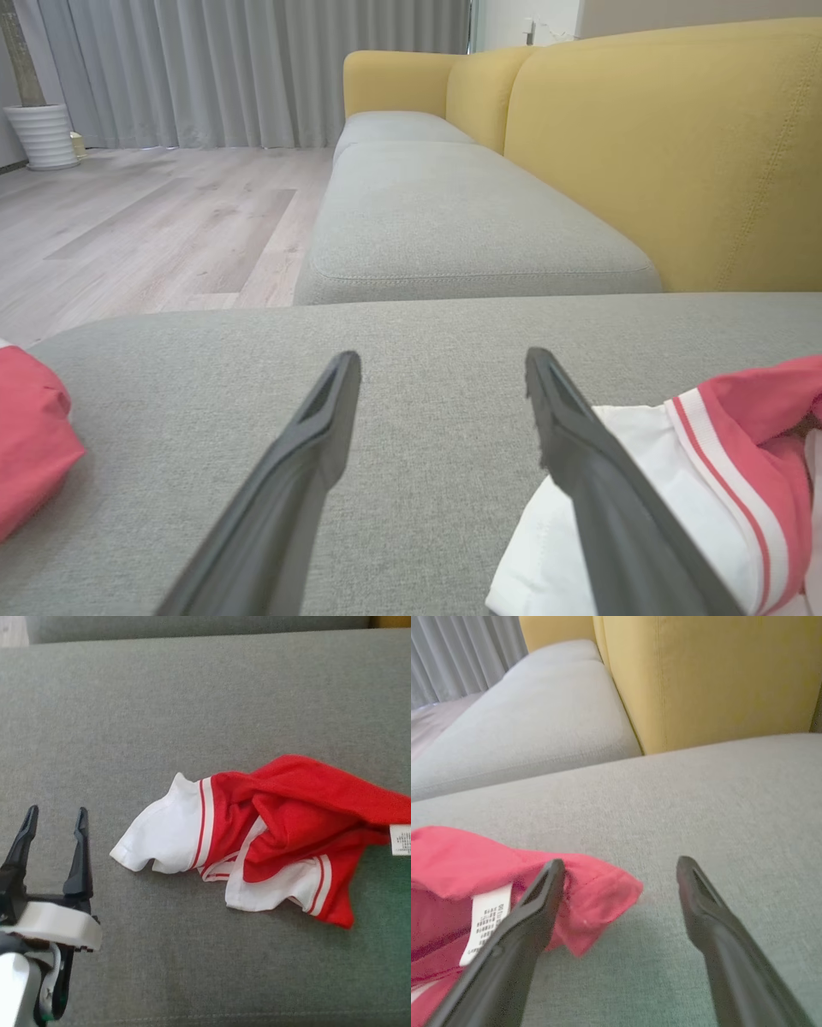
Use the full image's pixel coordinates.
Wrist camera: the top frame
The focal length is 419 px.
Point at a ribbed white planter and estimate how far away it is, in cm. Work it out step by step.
Position in the image: (45, 132)
Opposite edges: (20, 140), (70, 131)
Apparent size = sqrt((70 - 20)^2 + (140 - 131)^2) = 51 px
True size: about 28.7 cm
Depth = focal length * true size / apparent size = 419 * 28.7 / 51 = 235.8 cm
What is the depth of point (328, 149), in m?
3.372
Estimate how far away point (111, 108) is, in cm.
311.2
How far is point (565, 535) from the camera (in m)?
0.185
